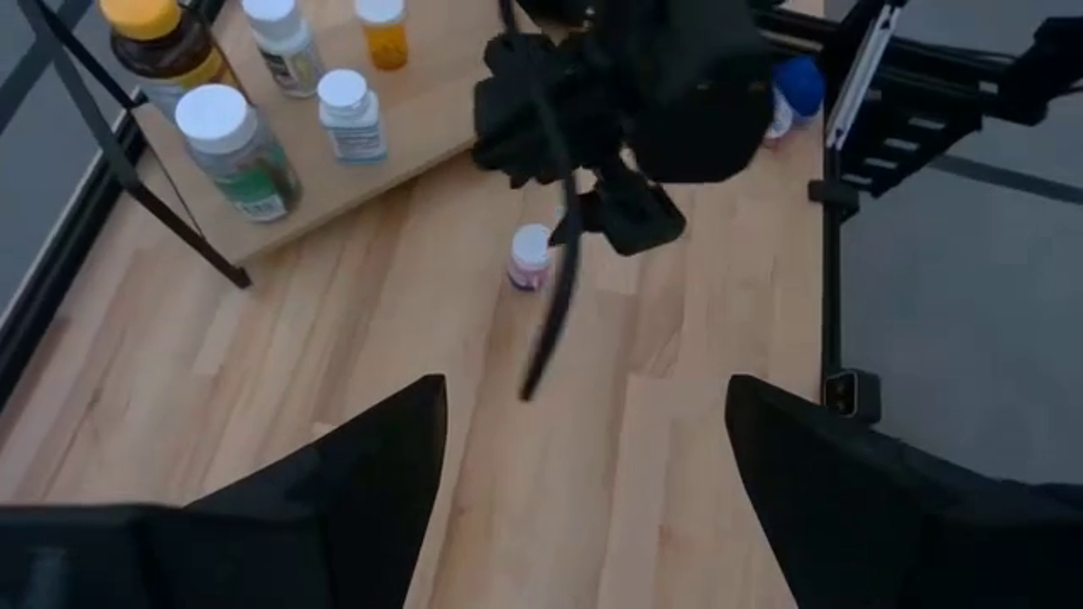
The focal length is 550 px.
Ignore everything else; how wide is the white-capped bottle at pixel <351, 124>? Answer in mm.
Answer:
47 millimetres
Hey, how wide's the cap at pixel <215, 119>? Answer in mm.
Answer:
51 millimetres
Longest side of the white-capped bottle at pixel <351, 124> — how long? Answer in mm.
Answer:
84 millimetres
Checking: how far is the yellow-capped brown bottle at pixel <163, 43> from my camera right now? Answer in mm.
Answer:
412 millimetres
